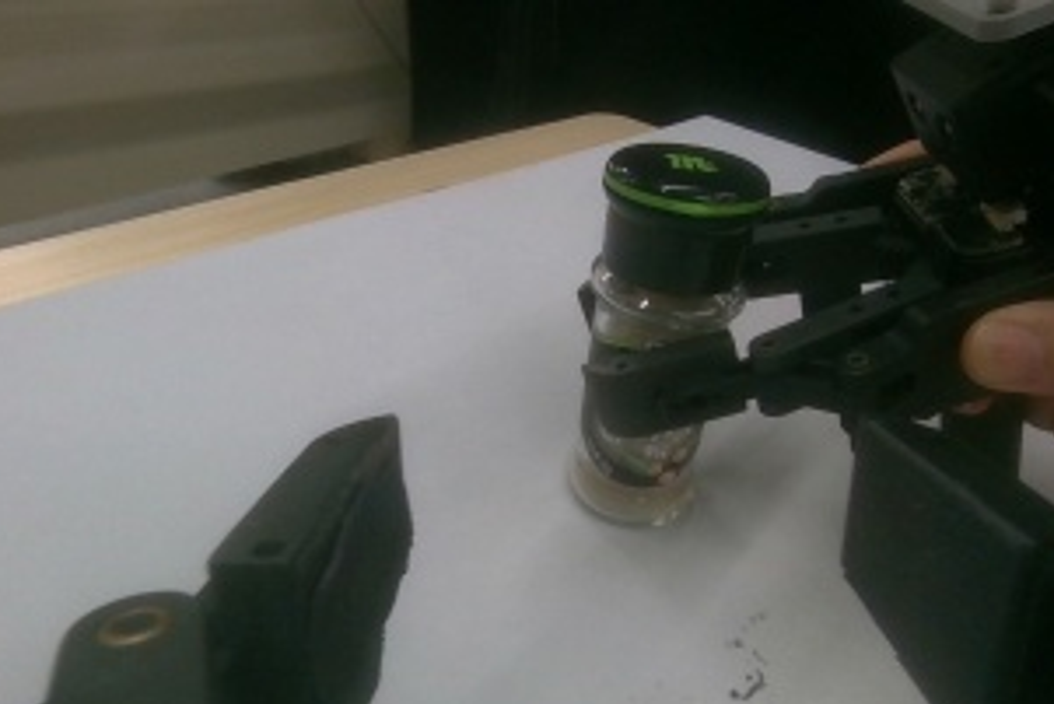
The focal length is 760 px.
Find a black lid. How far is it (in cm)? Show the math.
Position in the image: (691, 194)
Edge pixels: (607, 218), (754, 218)
Size in the image = 754 - 607 = 147 px
True size ≈ 3.5 cm
Distance from the camera = focal length · true size / size in the image = 760 · 3.5 / 147 = 18.1 cm
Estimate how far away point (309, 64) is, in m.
1.519
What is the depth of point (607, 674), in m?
0.197
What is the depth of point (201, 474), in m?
0.241
